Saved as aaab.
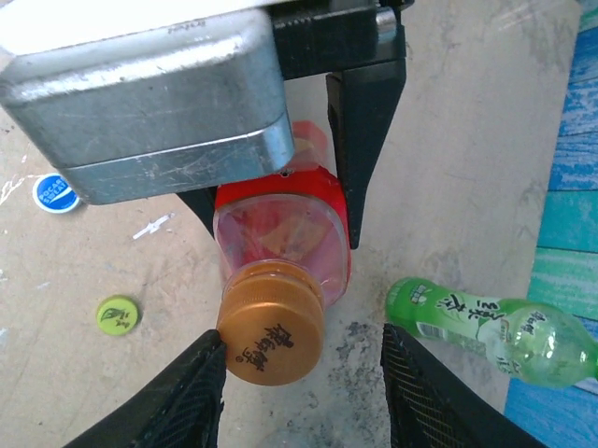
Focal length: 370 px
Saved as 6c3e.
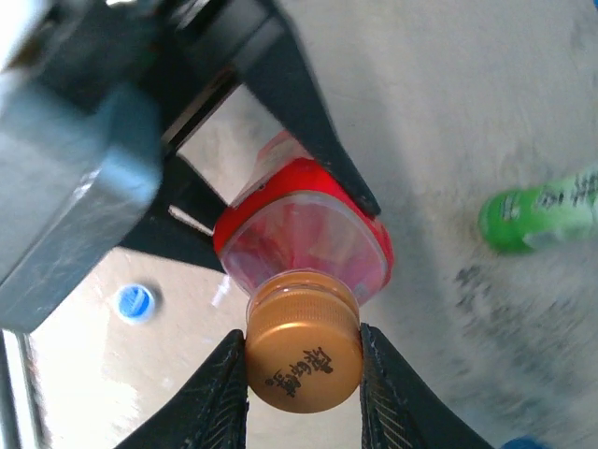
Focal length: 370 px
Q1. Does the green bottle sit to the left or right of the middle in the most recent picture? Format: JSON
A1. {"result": "right"}

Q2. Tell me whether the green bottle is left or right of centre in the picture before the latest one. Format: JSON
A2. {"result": "right"}

